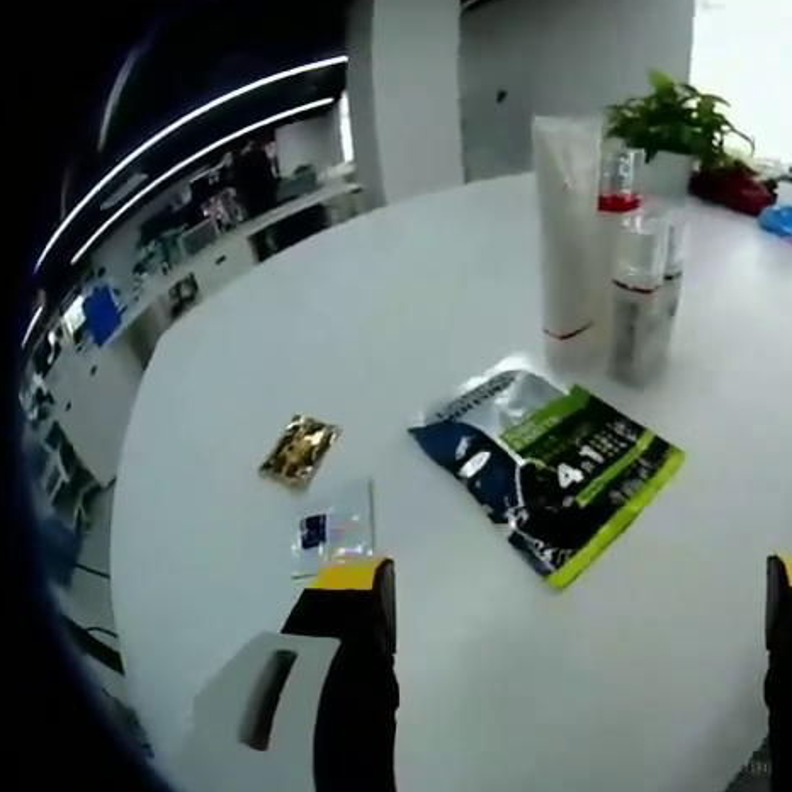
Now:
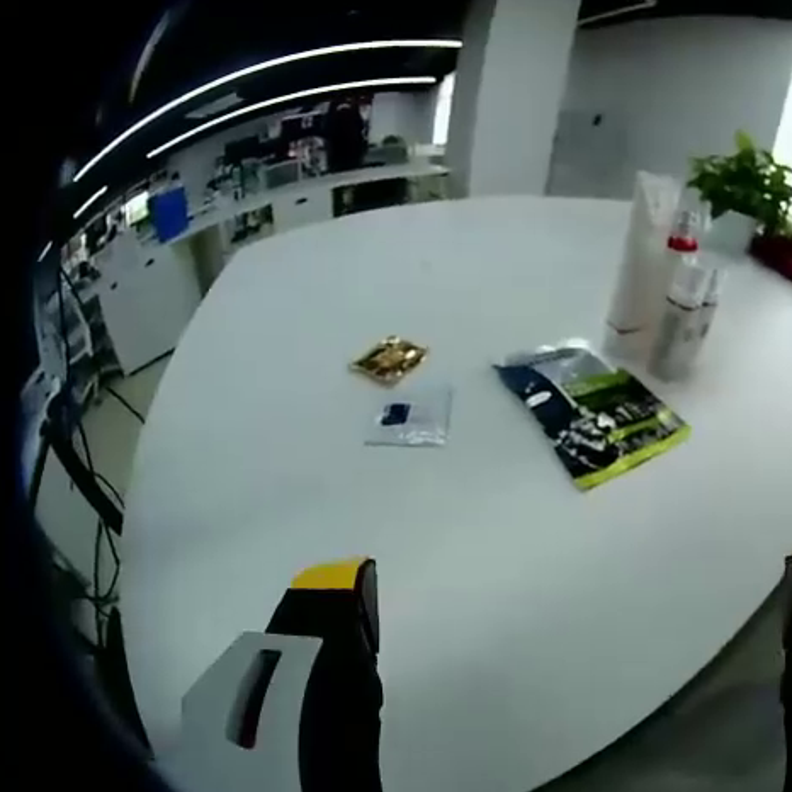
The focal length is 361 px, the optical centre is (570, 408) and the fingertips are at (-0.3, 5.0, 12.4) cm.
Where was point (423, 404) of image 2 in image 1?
[341, 509]
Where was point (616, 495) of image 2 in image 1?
[601, 584]
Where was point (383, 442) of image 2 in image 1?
[308, 574]
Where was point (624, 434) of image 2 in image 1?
[597, 488]
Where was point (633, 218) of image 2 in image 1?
[541, 182]
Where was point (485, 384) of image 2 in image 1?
[407, 461]
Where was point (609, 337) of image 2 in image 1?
[550, 347]
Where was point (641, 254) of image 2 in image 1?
[566, 228]
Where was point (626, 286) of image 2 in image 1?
[556, 276]
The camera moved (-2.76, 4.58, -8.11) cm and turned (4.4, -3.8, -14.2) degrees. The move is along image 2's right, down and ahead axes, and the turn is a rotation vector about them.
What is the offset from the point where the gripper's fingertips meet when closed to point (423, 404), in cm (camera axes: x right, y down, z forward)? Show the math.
Same point in image 1: (341, 509)
Lens distortion: too large to triangulate
Depth: about 27.8 cm
Right of the camera: about -12.1 cm
Down from the camera: about -0.4 cm
From the fingertips = (right, down, depth) - fingertips = (-12.1, -0.4, 27.8) - (-0.3, 5.0, 12.4) = (-11.8, -5.4, 15.4) cm
Would the fingertips close on that exact spot? no
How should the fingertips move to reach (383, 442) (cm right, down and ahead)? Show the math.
Same point in image 1: (308, 574)
Lens distortion: too large to triangulate
Depth: about 24.2 cm
Right of the camera: about -14.0 cm
Down from the camera: about 2.5 cm
From the fingertips = (right, down, depth) - fingertips = (-14.0, 2.5, 24.2) - (-0.3, 5.0, 12.4) = (-13.7, -2.5, 11.8) cm
Would the fingertips close on that exact spot? no
